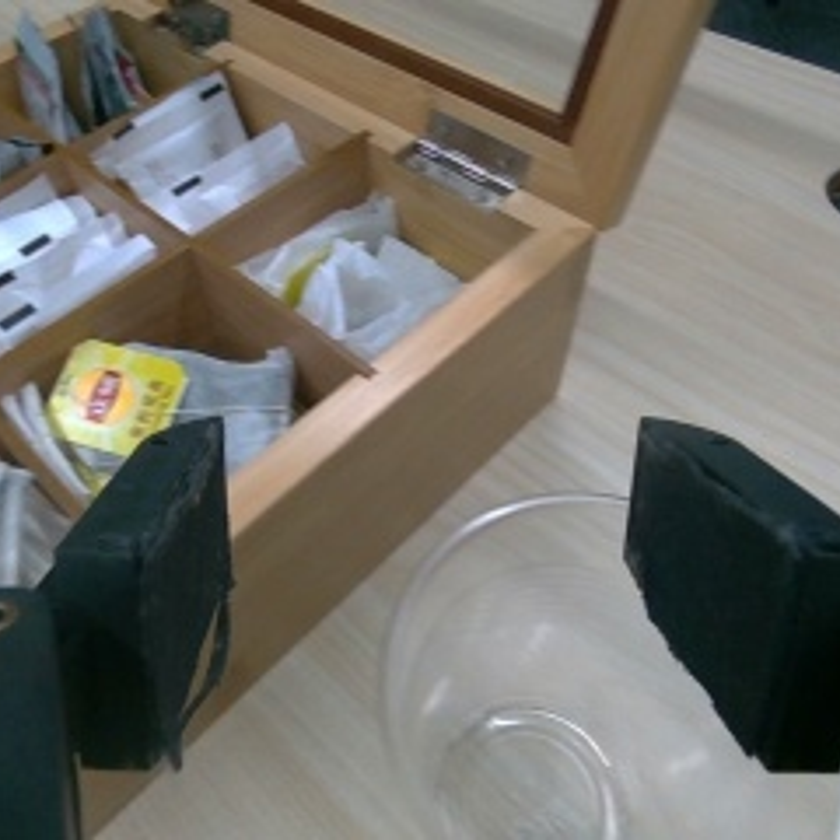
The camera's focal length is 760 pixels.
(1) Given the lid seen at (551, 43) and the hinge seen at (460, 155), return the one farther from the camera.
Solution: The lid
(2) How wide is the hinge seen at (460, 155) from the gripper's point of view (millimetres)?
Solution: 19 millimetres
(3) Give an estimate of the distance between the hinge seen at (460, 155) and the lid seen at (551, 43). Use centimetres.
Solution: 23.1 centimetres
